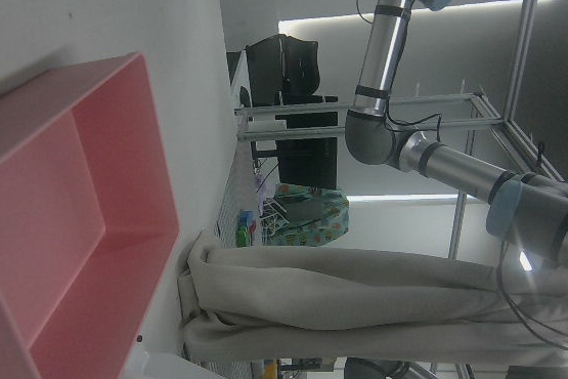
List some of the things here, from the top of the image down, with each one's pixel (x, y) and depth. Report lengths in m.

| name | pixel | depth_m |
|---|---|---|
| metal frame | [487, 118] | 1.593 |
| metal frame | [512, 131] | 1.488 |
| metal frame | [520, 163] | 1.376 |
| beige cloth | [263, 302] | 0.897 |

